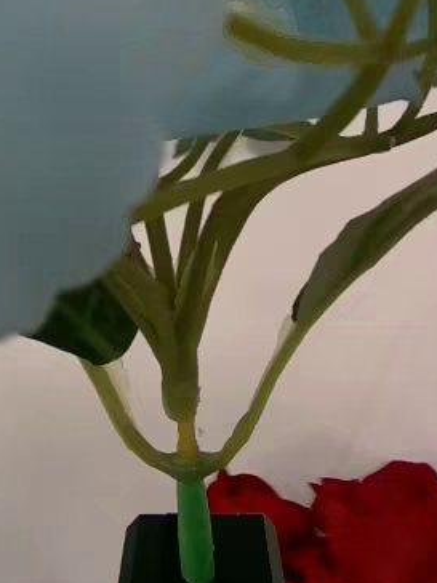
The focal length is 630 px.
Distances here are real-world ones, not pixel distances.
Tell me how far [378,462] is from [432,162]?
0.645ft

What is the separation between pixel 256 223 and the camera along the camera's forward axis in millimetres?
479

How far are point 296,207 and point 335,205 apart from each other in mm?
30

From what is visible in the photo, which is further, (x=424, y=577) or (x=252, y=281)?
(x=252, y=281)

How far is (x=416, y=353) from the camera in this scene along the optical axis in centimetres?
37.6

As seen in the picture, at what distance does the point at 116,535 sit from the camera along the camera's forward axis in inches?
16.98

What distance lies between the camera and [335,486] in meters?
0.307

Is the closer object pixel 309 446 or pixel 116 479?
pixel 309 446

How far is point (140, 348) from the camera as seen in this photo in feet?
1.616

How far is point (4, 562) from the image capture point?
1.542ft

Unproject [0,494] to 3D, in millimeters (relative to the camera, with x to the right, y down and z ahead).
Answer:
(-169, 157, 500)

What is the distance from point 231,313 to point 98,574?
19.1 centimetres

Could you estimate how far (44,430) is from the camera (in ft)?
1.653

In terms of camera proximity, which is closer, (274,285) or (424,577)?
(424,577)

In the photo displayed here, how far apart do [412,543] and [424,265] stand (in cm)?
17.1

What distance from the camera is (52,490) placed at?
0.474m

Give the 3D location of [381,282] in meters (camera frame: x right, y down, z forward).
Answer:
(0.103, -0.006, 0.405)
